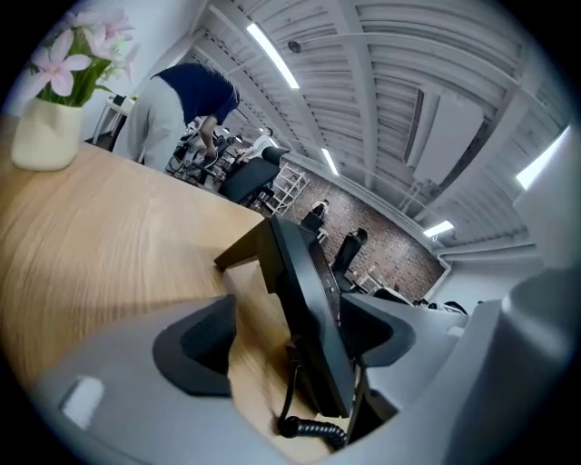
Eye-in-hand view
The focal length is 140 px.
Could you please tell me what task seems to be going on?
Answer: Handling a black desk device
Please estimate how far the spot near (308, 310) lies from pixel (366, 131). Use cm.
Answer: 292.1
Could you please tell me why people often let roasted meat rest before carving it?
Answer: Resting helps the meat keep more of its juices when it is cut.
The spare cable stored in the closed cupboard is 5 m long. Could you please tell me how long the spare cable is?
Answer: The spare cable is 5 m long.
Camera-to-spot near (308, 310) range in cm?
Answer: 9.1
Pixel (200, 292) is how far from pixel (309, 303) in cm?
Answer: 10.8
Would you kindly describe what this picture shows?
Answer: A gripper's grey jaws are around a black device with a coiled cord on a wooden table, with a vase of pink flowers to the left and people in a large room behind.
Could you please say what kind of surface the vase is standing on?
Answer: It is standing on a light wooden tabletop.
